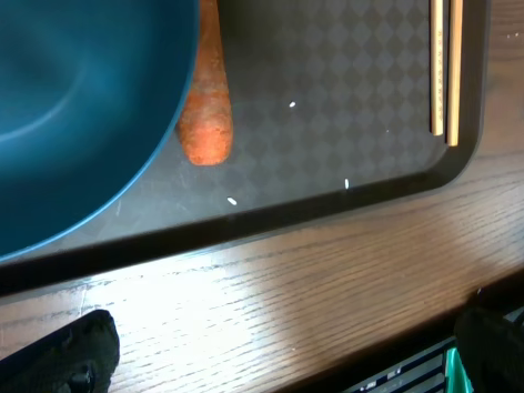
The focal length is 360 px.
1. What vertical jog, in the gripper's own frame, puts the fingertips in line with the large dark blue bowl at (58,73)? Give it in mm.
up: 52
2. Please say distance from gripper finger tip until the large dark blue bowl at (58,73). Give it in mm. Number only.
159
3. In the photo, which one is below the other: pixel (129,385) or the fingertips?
pixel (129,385)
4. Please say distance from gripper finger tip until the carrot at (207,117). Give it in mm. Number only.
115
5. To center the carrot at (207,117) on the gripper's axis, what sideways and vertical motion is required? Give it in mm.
left: 37, then up: 32
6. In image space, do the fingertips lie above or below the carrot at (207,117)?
below
